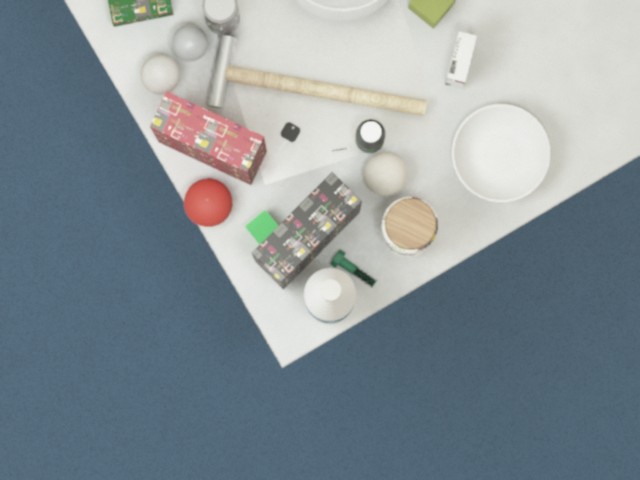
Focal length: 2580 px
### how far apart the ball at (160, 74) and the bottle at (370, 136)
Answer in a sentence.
Taking depth into account, the ball at (160, 74) and the bottle at (370, 136) are 0.34 m apart.

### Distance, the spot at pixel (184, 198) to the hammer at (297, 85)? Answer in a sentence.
distance from the spot at pixel (184, 198) to the hammer at (297, 85) is roughly 0.25 m

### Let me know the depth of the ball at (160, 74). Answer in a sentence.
The picture puts the ball at (160, 74) at a depth of 3.93 m.

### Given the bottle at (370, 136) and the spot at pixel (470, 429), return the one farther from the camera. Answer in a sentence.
Between the bottle at (370, 136) and the spot at pixel (470, 429), the greater distance from the camera belongs to the spot at pixel (470, 429).

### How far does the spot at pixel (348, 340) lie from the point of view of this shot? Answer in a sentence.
The camera is separated from the spot at pixel (348, 340) by 4.66 m.

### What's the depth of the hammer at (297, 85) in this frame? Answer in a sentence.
The distance between the lens and the hammer at (297, 85) is 3.96 m.

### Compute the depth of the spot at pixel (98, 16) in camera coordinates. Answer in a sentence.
In camera coordinates, the spot at pixel (98, 16) has a depth of 3.99 m.

